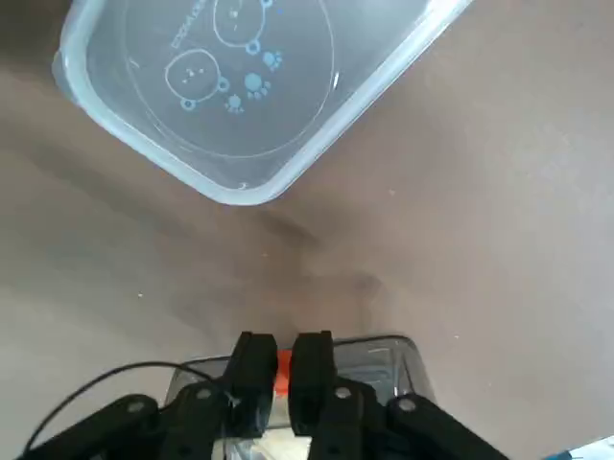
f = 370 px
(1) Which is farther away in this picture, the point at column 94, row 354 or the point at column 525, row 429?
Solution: the point at column 525, row 429
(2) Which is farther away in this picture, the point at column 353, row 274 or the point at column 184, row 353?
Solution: the point at column 184, row 353
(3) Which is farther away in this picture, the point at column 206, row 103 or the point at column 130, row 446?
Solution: the point at column 206, row 103
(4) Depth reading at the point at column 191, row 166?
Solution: roughly 18.7 cm
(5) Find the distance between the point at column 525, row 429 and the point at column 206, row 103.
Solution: roughly 41.6 cm
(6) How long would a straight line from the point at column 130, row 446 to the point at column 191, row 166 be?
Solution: roughly 13.0 cm
